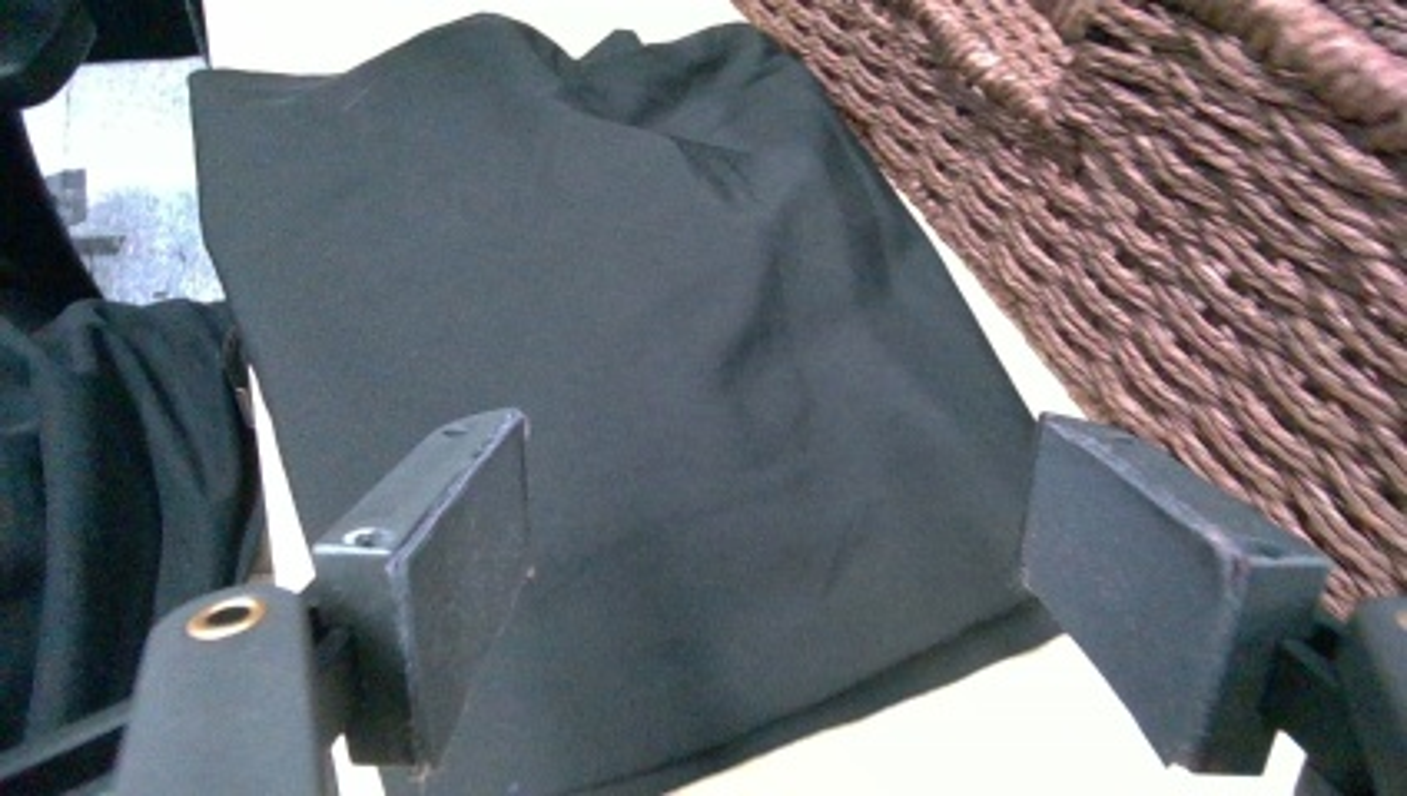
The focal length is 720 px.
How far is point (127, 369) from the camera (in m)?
0.31
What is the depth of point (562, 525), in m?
0.17
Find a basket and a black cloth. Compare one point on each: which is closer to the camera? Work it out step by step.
Basket: pixel (1139, 147), depth ~ 17.4 cm
Black cloth: pixel (598, 240), depth ~ 21.1 cm
Comparison: 17.4 < 21.1
Answer: basket
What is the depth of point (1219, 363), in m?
0.18
